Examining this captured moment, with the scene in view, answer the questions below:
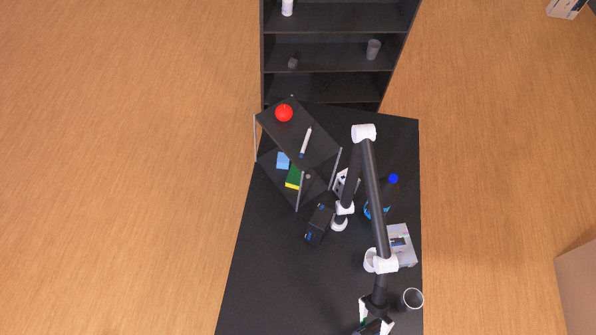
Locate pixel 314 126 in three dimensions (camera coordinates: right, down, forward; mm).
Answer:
(61, -147, 1395)

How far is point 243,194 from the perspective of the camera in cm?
239.6

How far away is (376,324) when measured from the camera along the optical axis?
1244 mm

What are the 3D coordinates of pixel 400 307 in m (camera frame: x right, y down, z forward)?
(0.361, 0.492, 1.366)

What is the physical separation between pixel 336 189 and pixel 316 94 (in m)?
1.05

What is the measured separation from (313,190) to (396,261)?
1.885 ft

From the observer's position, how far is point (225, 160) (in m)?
2.51

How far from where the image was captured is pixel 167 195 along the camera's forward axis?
2357 mm

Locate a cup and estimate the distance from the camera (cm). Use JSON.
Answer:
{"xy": [411, 300], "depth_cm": 139.0}

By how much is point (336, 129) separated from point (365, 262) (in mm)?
647

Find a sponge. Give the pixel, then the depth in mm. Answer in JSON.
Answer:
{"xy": [293, 177], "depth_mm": 1580}

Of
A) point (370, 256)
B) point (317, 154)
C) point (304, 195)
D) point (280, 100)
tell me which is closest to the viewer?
point (317, 154)

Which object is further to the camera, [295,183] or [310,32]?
[310,32]

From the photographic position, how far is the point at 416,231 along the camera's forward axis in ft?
5.12

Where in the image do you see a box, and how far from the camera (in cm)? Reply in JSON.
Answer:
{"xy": [402, 245], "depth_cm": 146.0}

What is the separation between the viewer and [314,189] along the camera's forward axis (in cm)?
160.4

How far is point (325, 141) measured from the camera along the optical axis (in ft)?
4.48

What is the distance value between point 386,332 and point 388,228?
0.43 m

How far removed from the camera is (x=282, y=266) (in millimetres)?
1449

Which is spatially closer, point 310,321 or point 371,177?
point 371,177
